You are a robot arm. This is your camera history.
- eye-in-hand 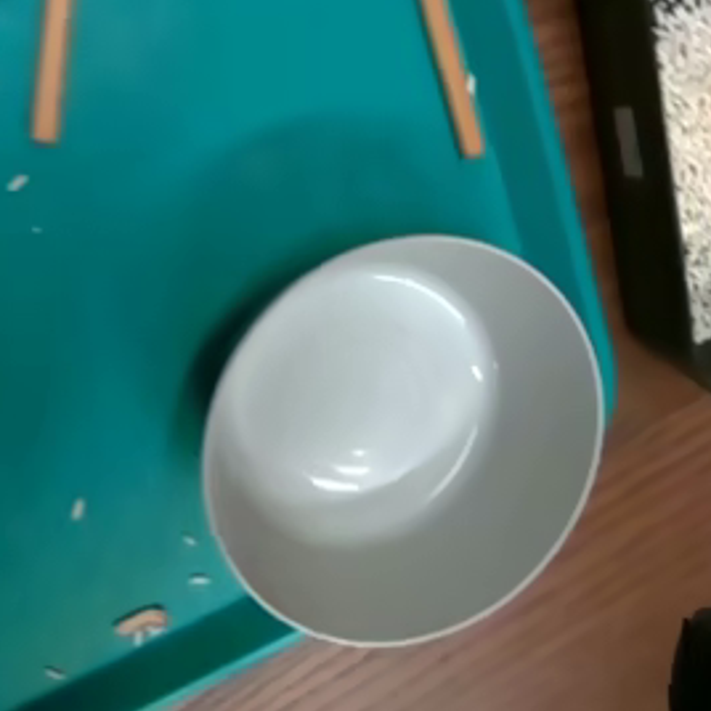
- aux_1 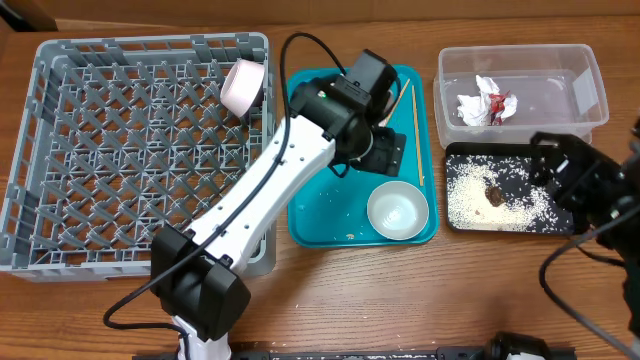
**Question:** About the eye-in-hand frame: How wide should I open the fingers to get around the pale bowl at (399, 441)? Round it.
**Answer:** 5in

